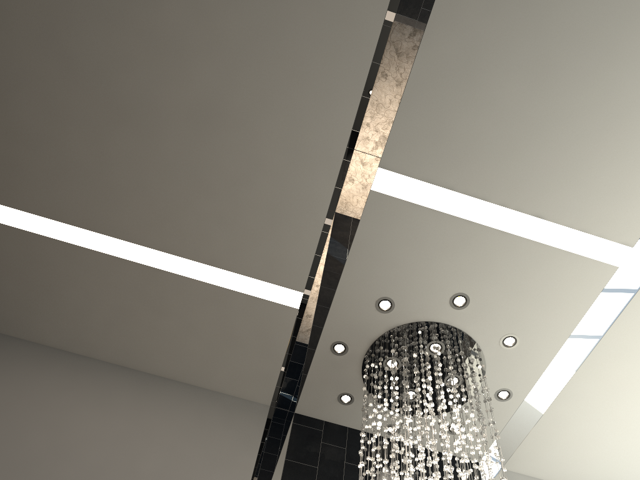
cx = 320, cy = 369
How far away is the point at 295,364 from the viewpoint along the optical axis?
590cm

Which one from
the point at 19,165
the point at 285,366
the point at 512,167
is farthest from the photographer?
the point at 285,366

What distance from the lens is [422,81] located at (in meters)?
4.06

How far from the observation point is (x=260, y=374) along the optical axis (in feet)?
19.8

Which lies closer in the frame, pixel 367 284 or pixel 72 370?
pixel 367 284

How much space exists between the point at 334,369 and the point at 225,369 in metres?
1.22

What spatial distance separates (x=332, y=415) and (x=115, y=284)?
2763 millimetres

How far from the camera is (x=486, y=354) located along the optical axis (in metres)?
5.56

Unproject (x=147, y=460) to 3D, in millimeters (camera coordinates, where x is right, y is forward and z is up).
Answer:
(-1701, 5323, -897)

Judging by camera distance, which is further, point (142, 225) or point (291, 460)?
point (291, 460)

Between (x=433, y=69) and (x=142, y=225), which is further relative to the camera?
(x=142, y=225)

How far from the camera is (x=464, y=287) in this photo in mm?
5100

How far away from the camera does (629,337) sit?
5260mm

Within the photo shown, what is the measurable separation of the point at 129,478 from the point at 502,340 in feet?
12.8

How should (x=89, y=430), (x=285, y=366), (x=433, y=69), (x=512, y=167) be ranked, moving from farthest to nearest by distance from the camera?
1. (x=285, y=366)
2. (x=89, y=430)
3. (x=512, y=167)
4. (x=433, y=69)

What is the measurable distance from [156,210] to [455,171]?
2665 millimetres

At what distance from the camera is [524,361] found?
556cm

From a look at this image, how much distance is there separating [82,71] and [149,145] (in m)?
0.70

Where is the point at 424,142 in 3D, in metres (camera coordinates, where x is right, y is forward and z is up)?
(0.84, 4.33, 1.82)

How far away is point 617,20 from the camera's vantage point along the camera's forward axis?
3.70 meters

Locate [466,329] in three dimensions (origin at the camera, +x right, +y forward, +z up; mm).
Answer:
(1467, 5395, 398)

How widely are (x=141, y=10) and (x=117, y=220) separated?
1745 mm

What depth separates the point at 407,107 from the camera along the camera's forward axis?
418 centimetres
